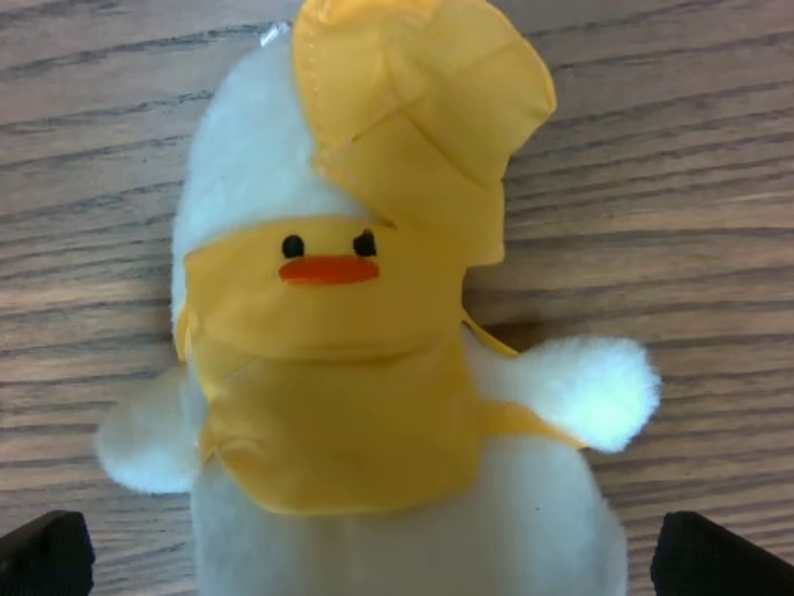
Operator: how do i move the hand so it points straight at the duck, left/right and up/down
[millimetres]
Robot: 1 millimetre to the right, then 25 millimetres up
